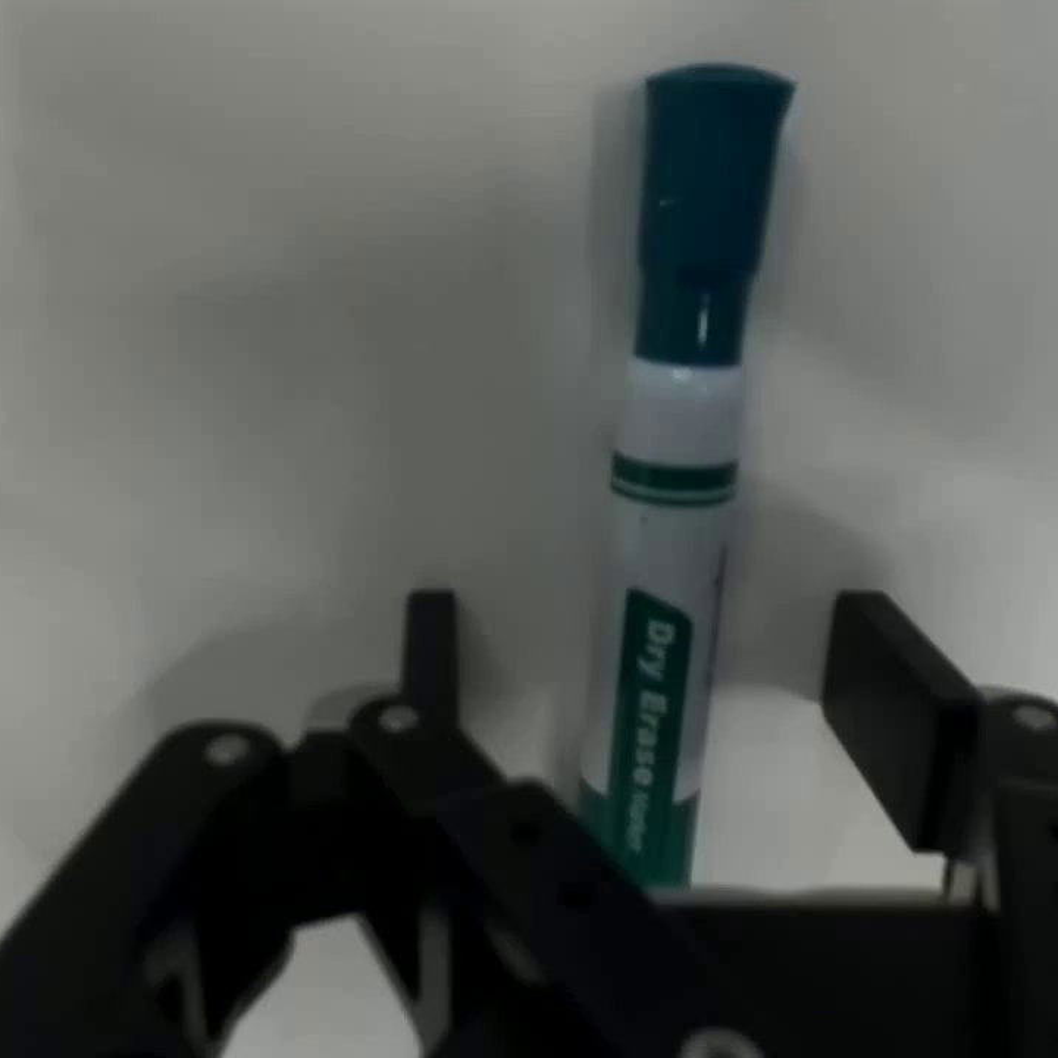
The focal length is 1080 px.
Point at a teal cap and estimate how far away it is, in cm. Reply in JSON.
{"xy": [713, 105], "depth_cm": 13.0}
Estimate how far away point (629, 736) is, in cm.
16.0
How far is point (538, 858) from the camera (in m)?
0.092
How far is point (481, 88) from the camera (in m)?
0.141
